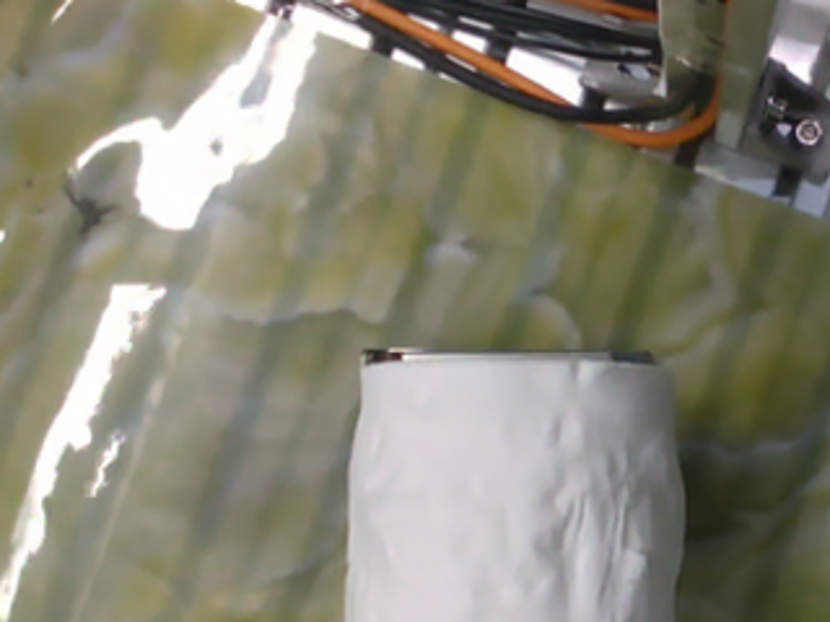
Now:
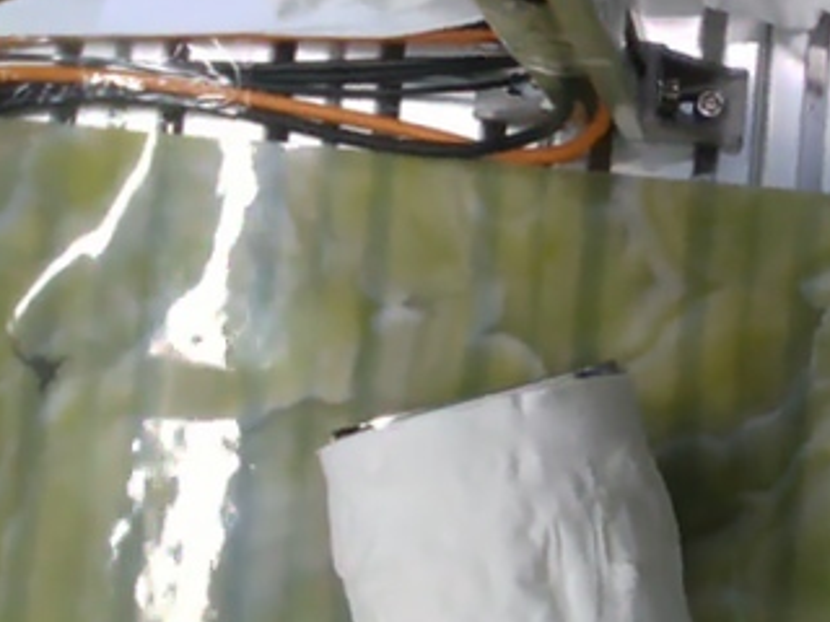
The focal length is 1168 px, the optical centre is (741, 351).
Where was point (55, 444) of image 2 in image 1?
[82, 289]
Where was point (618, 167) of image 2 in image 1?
[702, 167]
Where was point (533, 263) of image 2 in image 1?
[597, 237]
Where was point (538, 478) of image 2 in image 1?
[577, 449]
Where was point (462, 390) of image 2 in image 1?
[498, 341]
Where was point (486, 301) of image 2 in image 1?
[542, 262]
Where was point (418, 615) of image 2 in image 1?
[429, 551]
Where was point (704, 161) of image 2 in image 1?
[785, 185]
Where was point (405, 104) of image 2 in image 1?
[515, 53]
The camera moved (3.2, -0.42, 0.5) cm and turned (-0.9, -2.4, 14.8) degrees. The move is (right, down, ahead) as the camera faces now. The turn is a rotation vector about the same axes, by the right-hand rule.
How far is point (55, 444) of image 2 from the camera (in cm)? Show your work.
Same point in image 1: (82, 289)
Lens distortion: small
Without the rotation = (82, 289) rotated by (0.9, 2.4, -14.8) degrees = (148, 433)
Parallax in x = 148 - 55 = 93 px
Pixels from centre = 148 - 741 = -593 px
Depth = (focal length * move right - pixels from centre * move ahead) / parallax = (1168 * 3.2 - (-593) * 0.5) / 93 = (3737.6 - (-296.5)) / 93 = 4034.1 / 93 = 43.4 cm
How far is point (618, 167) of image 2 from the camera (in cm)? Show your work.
Same point in image 1: (702, 167)
Lens distortion: small
Without the rotation = (702, 167) rotated by (0.9, 2.4, -14.8) degrees = (702, 158)
Parallax in x = 702 - 618 = 84 px
Pixels from centre = 702 - 741 = -39 px
Depth = (focal length * move right - pixels from centre * move ahead) / parallax = (1168 * 3.2 - (-39) * 0.5) / 84 = (3737.6 - (-19.5)) / 84 = 3757.1 / 84 = 44.7 cm
